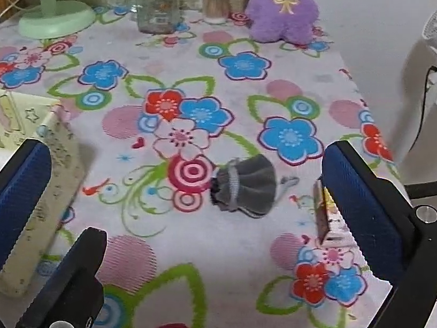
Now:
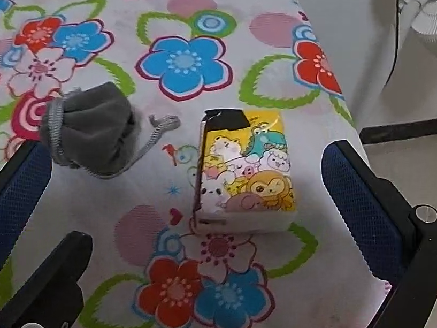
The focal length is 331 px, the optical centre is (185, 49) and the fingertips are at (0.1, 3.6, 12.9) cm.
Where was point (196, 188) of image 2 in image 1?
[320, 220]
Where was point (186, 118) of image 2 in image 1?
[300, 178]
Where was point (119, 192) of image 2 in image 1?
[267, 226]
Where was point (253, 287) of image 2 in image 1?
[355, 276]
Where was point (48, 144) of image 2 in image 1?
[227, 196]
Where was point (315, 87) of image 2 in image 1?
[377, 157]
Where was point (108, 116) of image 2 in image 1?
[269, 178]
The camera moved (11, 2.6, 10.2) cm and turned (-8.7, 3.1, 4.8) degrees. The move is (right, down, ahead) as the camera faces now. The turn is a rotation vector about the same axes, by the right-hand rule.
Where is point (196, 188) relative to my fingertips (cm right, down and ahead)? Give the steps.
Same point in image 1: (320, 220)
Lens distortion: too large to triangulate
Estimated depth ≈ 16.4 cm
Right of the camera ≈ 0.6 cm
Down from the camera ≈ 7.3 cm
From the fingertips = (right, down, depth) - fingertips = (0.6, 7.3, 16.4) - (0.1, 3.6, 12.9) = (0.5, 3.7, 3.5) cm
Between the fingers? no
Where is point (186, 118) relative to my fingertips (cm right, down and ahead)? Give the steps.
Same point in image 1: (300, 178)
Lens distortion: too large to triangulate
Estimated depth ≈ 22.9 cm
Right of the camera = (x - centre x) * depth / focal length = (186 - 185) * 22.9 / 331 = 0.1 cm
Down from the camera = (y - centre y) * depth / focal length = (118 - 49) * 22.9 / 331 = 4.8 cm
From the fingertips = (right, down, depth) - fingertips = (0.1, 4.8, 22.9) - (0.1, 3.6, 12.9) = (0.0, 1.2, 10.0) cm
Between the fingers? no
